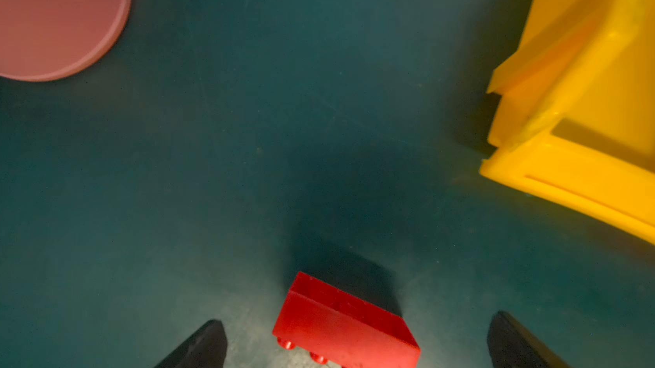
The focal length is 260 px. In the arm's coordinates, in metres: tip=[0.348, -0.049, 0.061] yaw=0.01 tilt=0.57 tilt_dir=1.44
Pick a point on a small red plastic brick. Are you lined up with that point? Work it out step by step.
Small red plastic brick: at (348, 333)
Spot straight below the gripper: (346, 271)
Gap right in the image ≈ 0.000 m
Gap up in the image ≈ -0.017 m
Image right, in the arm's axes = (cos(yaw), sin(yaw)) = (cos(0.01), sin(0.01)) = (1.000, 0.010)
Image up, in the arm's axes = (-sin(yaw), cos(yaw)) = (-0.010, 1.000)
Move = gap right · image right + gap up · image up = 0.000 · (1.000, 0.010) + (-0.017) · (-0.010, 1.000) = (0.000, -0.017) m
Target = tip + move = (0.348, -0.049) + (0.000, -0.017) = (0.348, -0.066) m
Length of the move = √(0.000² + (-0.017)²) = 0.017 m
Lined up (within 0.02 m)? 0.017 < 0.02, so yes
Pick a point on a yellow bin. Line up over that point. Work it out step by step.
Yellow bin: at (611, 134)
Spot straight below the gripper: (346, 271)
Gap right in the image ≈ 0.162 m
Gap up in the image ≈ 0.074 m
Image right, in the arm's axes = (cos(yaw), sin(yaw)) = (cos(0.01), sin(0.01)) = (1.000, 0.010)
Image up, in the arm's axes = (-sin(yaw), cos(yaw)) = (-0.010, 1.000)
Move = gap right · image right + gap up · image up = 0.162 · (1.000, 0.010) + 0.074 · (-0.010, 1.000) = (0.161, 0.076) m
Target = tip + move = (0.348, -0.049) + (0.161, 0.076) = (0.509, 0.027) m
Length of the move = √(0.161² + 0.076²) = 0.178 m
Already lined up (within 0.02 m)? 0.178 ≥ 0.02, so no
